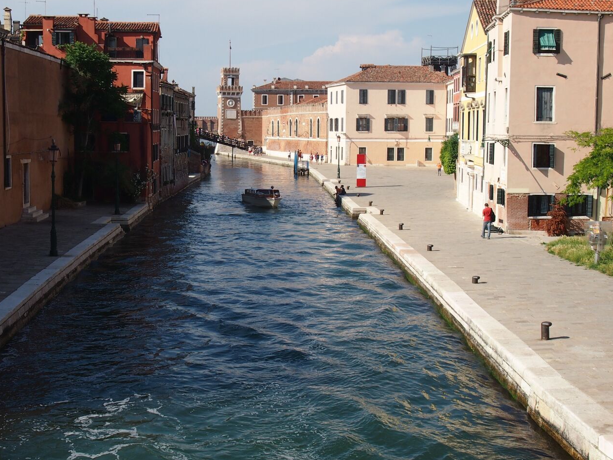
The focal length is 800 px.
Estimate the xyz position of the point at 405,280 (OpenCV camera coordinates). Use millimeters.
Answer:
(2875, 1456, 23392)

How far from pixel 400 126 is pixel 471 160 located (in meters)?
35.8

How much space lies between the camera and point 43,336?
17094mm

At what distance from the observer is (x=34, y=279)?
19331mm

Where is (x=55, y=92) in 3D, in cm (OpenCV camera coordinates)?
(-1099, -603, 3505)

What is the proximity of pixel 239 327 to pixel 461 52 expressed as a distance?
79.4 ft

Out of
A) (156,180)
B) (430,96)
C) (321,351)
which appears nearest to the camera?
(321,351)

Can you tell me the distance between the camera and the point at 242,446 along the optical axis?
38.5 feet

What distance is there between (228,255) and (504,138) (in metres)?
10.6

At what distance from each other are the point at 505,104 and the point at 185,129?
3676 cm

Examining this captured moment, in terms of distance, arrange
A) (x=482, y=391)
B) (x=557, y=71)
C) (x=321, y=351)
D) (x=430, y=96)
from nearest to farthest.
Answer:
(x=482, y=391) → (x=321, y=351) → (x=557, y=71) → (x=430, y=96)

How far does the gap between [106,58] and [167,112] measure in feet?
37.7

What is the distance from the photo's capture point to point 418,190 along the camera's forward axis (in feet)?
159

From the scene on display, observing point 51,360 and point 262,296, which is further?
point 262,296

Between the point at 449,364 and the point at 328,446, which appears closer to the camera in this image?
the point at 328,446

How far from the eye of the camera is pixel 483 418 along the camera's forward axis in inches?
499

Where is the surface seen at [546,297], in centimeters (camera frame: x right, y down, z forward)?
(536, 150, 1803)

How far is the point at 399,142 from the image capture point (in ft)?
235

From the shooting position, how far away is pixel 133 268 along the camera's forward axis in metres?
25.3

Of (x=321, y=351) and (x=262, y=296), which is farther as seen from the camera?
(x=262, y=296)

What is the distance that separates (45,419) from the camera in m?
12.5

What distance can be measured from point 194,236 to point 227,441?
21623 mm

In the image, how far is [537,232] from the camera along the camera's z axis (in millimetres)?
28402
